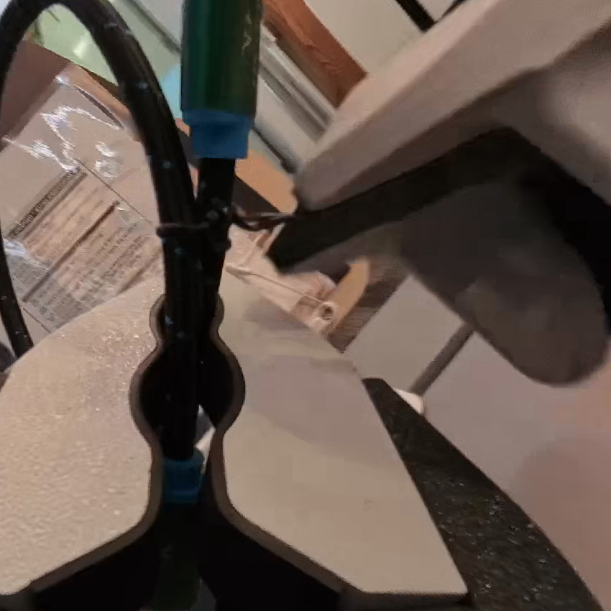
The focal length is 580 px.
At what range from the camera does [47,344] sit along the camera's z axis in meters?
0.095

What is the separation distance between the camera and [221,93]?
96 millimetres

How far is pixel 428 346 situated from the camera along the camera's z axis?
2.027 feet

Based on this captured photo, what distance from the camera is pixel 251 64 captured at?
0.324 ft

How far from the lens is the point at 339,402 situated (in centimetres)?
9.3

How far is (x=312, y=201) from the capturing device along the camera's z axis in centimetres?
9.1

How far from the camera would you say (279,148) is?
14.604 feet

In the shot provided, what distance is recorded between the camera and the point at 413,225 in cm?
12.4

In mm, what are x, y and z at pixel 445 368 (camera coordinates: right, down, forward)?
(121, 58, 572)

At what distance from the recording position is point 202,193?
0.100 metres
